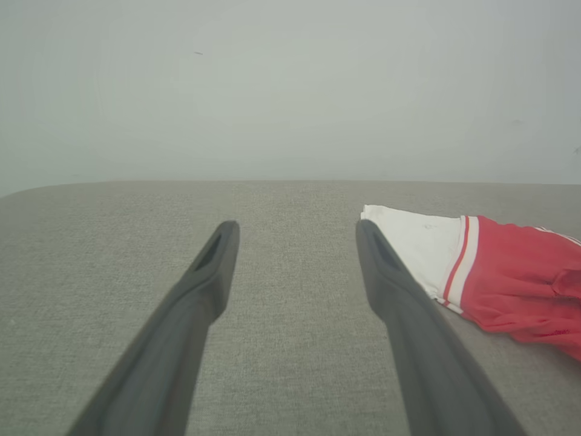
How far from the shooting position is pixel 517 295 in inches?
9.25

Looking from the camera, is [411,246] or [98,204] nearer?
[411,246]

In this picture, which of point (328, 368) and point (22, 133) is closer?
point (328, 368)

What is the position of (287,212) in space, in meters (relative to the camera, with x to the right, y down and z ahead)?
(-0.004, -0.006, 0.361)

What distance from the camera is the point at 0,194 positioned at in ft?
2.005

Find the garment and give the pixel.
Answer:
(557, 290)

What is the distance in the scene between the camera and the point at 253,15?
0.469 metres

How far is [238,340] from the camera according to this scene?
215mm

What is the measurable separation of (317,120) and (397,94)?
0.529 ft

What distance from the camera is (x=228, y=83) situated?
522 mm

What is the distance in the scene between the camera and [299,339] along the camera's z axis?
0.705ft

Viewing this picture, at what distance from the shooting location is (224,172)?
2.011 ft

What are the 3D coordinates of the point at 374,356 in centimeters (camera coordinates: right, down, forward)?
(5.8, 9.7, 20.5)

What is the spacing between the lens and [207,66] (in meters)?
0.506

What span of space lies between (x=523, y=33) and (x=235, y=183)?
59.9 centimetres

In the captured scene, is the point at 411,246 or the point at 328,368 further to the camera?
the point at 411,246

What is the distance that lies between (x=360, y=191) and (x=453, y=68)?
340 mm

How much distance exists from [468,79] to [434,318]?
637mm
